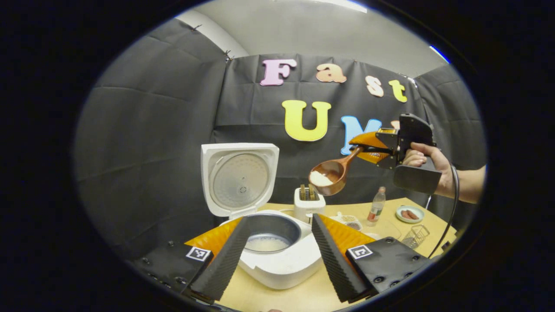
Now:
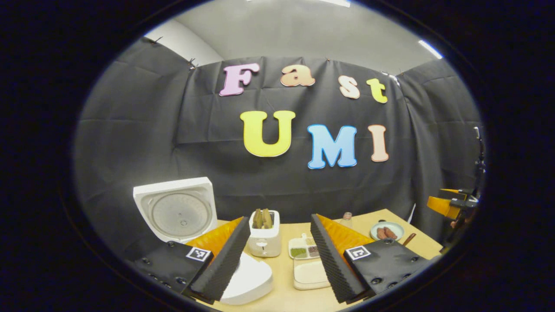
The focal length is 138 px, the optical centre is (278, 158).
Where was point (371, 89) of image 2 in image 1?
[393, 89]
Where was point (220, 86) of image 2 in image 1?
[260, 76]
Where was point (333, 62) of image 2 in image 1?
[359, 63]
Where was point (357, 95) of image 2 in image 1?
[381, 94]
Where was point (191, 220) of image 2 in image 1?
[250, 188]
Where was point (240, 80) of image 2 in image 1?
[279, 73]
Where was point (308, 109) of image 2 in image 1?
[341, 103]
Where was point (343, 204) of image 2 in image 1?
[369, 190]
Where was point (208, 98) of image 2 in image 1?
[249, 86]
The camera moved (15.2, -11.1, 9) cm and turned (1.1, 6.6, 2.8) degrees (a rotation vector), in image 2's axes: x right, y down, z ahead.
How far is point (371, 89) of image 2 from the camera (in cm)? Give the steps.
In image 1: (393, 89)
Lens distortion: too large to triangulate
Depth by eye ≈ 85.0 cm
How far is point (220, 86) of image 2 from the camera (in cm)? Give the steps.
In image 1: (260, 76)
Lens distortion: too large to triangulate
Depth by eye ≈ 86.0 cm
